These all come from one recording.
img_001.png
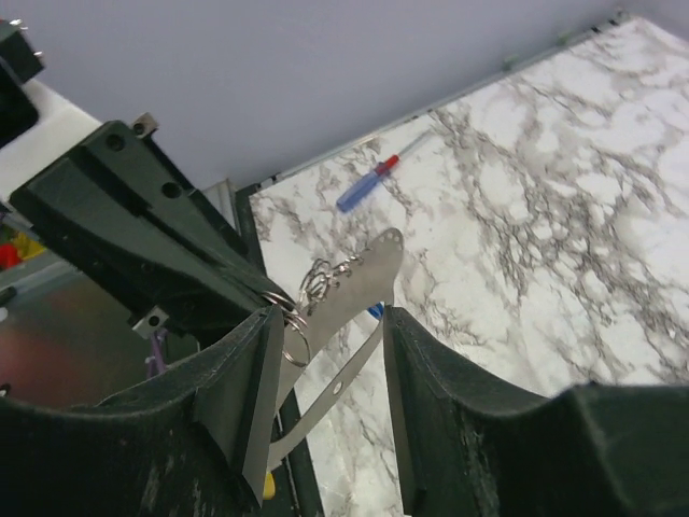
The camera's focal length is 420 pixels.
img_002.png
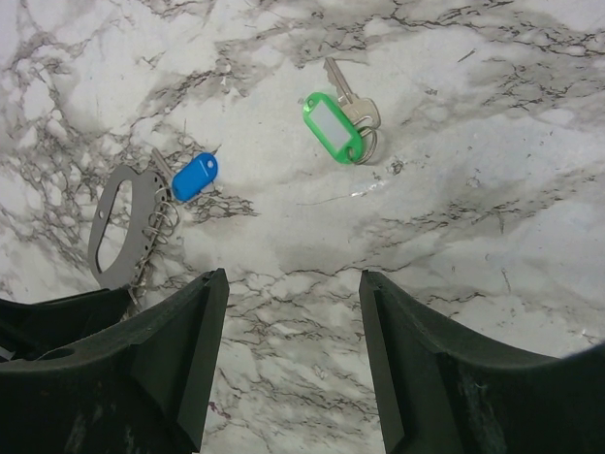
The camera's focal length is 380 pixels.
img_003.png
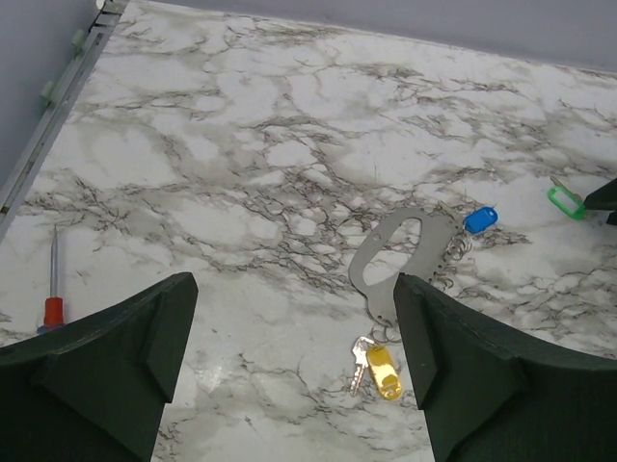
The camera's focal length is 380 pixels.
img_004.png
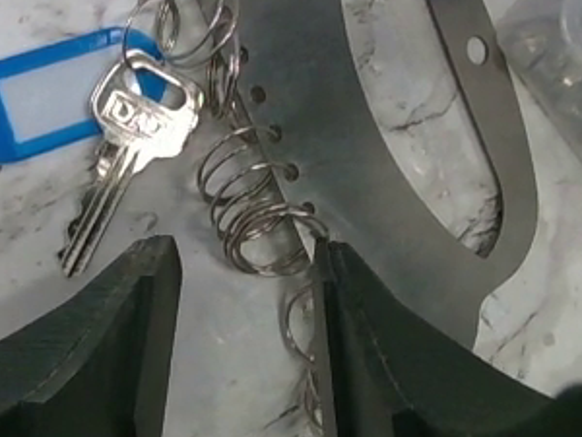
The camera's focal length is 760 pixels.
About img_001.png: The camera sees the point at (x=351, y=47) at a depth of 25.3 in.
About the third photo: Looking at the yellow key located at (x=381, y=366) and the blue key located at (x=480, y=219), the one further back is the blue key.
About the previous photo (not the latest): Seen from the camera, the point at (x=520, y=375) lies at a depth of 2.5 in.
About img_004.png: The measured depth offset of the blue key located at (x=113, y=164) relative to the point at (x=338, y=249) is 1.5 in.
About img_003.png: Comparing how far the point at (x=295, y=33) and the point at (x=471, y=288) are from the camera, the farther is the point at (x=295, y=33).
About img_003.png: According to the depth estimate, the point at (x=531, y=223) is 17.3 in from the camera.
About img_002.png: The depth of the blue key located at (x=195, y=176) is 11.3 in.
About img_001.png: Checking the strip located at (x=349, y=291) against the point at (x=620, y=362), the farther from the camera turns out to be the point at (x=620, y=362).
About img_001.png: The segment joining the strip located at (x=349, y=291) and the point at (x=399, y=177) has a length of 18.5 in.
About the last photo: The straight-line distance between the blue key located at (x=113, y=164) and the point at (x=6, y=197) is 1.0 in.
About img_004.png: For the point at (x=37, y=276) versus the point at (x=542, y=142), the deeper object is the point at (x=542, y=142).
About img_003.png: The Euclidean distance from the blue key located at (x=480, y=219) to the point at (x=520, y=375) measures 15.7 in.
